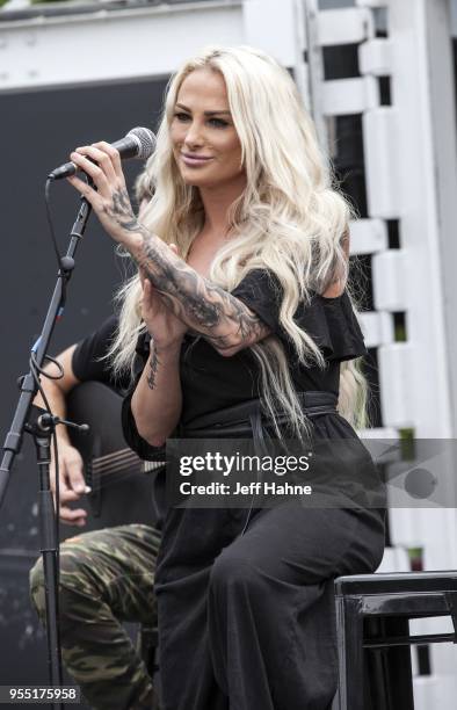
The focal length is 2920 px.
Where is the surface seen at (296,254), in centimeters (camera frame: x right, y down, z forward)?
(14, -20, 586)

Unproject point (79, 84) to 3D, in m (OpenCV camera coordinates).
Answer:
(-0.44, -0.80, 8.59)

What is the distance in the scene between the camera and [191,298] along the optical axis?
18.3ft

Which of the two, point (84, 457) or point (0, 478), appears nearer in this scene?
point (0, 478)

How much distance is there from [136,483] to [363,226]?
0.99 metres

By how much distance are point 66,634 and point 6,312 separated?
1781 mm

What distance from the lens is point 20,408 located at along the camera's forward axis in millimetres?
5539

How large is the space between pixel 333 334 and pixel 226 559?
0.63 meters

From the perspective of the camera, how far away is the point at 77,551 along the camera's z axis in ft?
24.0

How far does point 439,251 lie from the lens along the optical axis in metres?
8.16

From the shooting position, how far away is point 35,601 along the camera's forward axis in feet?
23.2

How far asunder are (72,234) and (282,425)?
69 cm

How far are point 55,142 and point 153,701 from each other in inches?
77.9

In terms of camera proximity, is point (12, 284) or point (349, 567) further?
point (12, 284)

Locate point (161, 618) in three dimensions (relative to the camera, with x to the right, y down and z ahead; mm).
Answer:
(-141, 557, 6152)

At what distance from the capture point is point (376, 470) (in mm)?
6152

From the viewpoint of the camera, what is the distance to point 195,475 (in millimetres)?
6059

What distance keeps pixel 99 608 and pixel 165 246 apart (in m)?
1.79

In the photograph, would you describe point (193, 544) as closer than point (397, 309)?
Yes

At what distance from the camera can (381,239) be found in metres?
8.24

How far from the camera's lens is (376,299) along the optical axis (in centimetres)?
824
